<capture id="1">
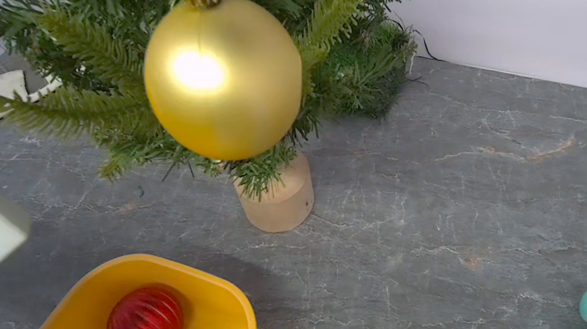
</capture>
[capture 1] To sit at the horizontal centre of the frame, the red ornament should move right.
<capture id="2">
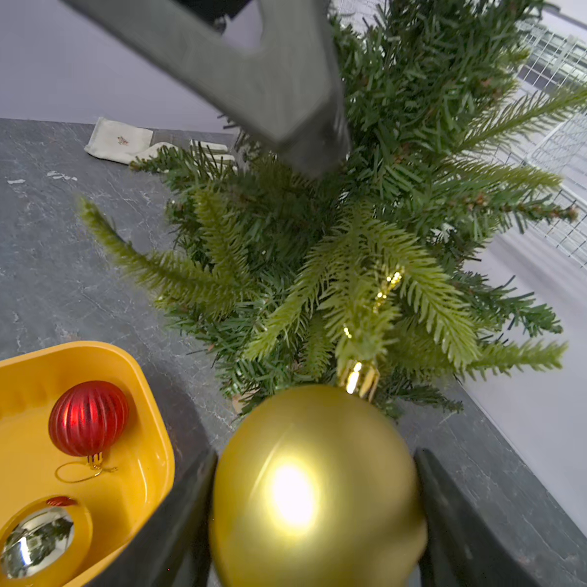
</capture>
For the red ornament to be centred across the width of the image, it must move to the right.
